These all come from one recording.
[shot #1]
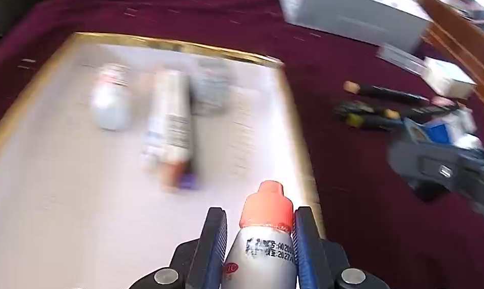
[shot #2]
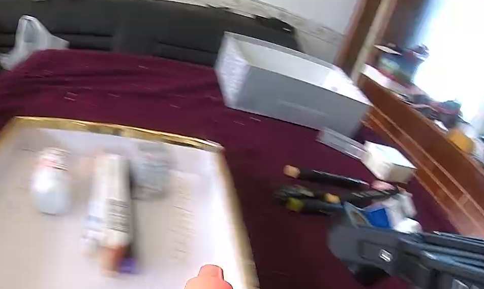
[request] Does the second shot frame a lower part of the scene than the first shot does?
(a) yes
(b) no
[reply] (b)
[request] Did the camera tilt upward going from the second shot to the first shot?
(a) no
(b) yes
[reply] (a)
